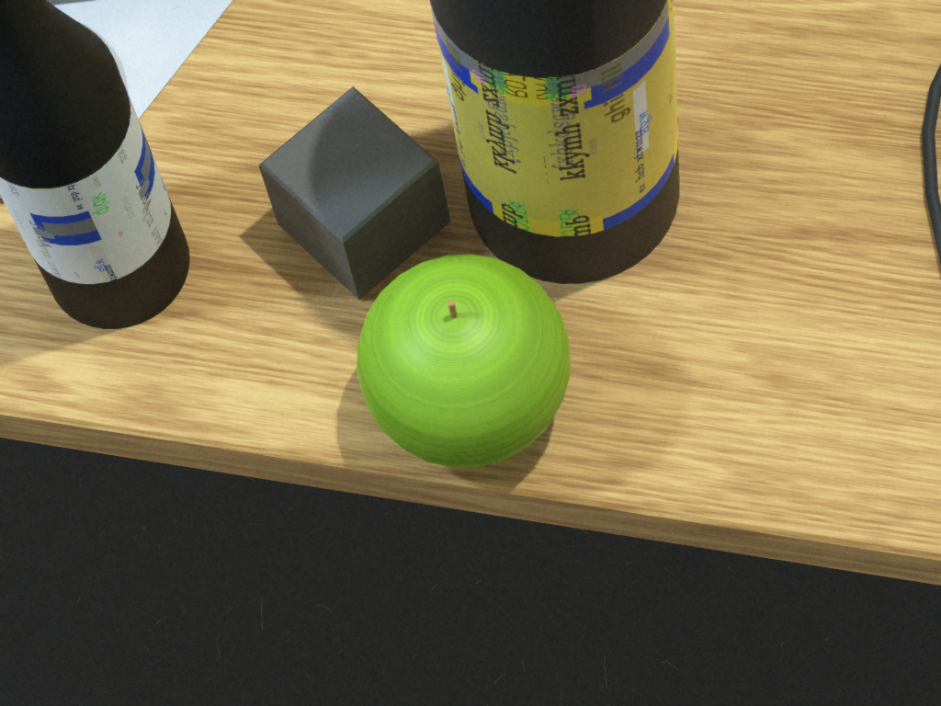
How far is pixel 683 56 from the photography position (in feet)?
3.480

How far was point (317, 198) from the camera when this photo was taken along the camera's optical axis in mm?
987

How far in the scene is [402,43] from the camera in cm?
107.7

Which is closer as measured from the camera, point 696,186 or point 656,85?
point 656,85

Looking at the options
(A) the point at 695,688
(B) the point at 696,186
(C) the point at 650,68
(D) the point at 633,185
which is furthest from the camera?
(A) the point at 695,688

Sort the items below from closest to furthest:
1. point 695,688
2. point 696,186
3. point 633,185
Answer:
point 633,185, point 696,186, point 695,688

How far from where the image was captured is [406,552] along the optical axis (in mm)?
1747

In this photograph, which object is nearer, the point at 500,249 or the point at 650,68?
the point at 650,68

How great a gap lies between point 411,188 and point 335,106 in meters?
0.049

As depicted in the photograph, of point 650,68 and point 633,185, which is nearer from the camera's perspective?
point 650,68

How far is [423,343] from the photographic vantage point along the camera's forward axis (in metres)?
0.928

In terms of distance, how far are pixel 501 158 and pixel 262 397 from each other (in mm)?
148

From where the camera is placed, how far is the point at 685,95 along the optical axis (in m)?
1.052

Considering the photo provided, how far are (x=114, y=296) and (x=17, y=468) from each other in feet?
2.718

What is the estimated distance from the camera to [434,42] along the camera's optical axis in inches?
42.34

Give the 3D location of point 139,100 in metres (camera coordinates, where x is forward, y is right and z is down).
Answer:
(1.075, -0.143, -0.109)

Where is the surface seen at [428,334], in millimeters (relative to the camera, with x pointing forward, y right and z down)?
(929, -16, -7)

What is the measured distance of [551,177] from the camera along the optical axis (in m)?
0.941

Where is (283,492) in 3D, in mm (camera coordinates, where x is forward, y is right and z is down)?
(1776, -133, 99)

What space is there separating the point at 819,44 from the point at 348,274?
0.226 meters

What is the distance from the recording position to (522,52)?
866 millimetres

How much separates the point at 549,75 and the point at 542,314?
0.105m

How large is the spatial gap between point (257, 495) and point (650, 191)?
0.845m
